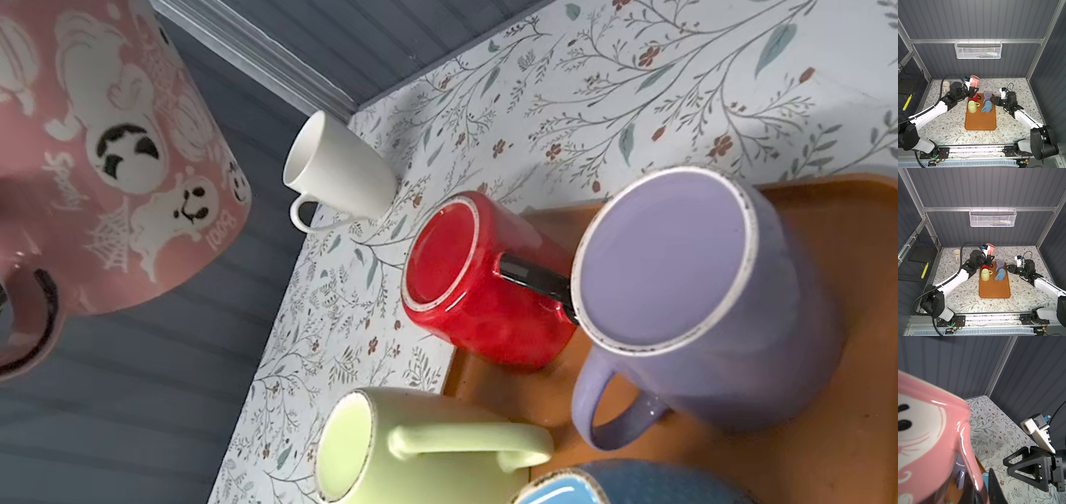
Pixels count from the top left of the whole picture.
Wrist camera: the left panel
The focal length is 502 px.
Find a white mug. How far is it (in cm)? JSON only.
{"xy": [332, 175], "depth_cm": 51.2}
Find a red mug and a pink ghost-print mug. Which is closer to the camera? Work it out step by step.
Red mug: pixel (479, 279), depth ≈ 26.7 cm
Pink ghost-print mug: pixel (14, 70), depth ≈ 12.9 cm
Compare the depths: 12.9 < 26.7
Closer to the camera: pink ghost-print mug
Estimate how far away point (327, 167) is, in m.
0.51
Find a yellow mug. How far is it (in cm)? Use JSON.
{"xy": [419, 464], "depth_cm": 25.5}
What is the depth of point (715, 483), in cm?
18.6
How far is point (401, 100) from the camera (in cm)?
65.0
